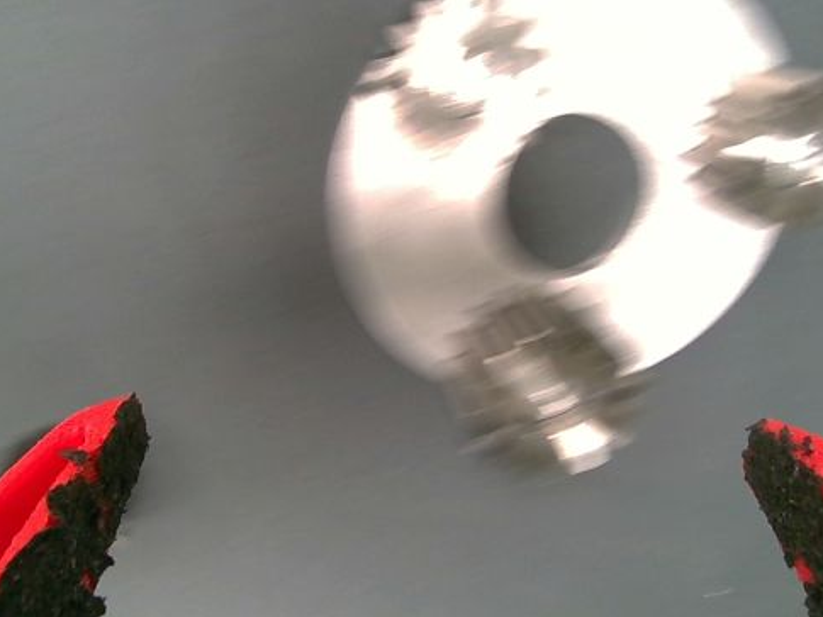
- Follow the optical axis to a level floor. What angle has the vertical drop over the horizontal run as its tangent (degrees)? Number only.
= 62
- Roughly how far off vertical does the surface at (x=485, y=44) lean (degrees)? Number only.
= 77
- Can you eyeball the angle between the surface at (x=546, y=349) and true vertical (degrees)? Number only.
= 13
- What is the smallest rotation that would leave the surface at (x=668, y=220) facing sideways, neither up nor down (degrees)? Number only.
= 89
